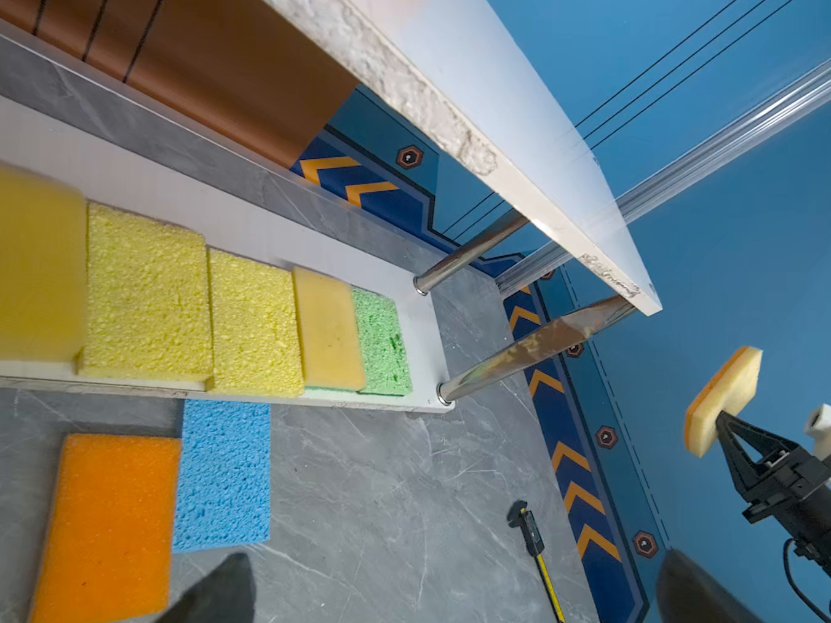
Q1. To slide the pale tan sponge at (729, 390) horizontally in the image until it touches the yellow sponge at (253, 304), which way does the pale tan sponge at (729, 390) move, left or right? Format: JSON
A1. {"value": "left"}

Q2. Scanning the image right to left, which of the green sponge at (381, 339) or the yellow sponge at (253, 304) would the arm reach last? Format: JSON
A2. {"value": "the yellow sponge"}

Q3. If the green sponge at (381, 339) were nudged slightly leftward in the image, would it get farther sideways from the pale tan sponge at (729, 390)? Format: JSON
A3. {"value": "yes"}

